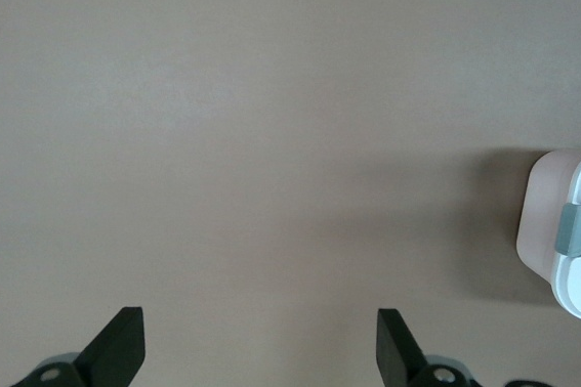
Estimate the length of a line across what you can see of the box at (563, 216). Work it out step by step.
Actual size: about 21.6 cm
Endpoints: (563, 151), (563, 306)
Size in pixels = 306 - 151 = 155 px
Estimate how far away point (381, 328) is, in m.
0.141
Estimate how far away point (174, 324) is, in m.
0.669
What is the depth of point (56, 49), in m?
0.604
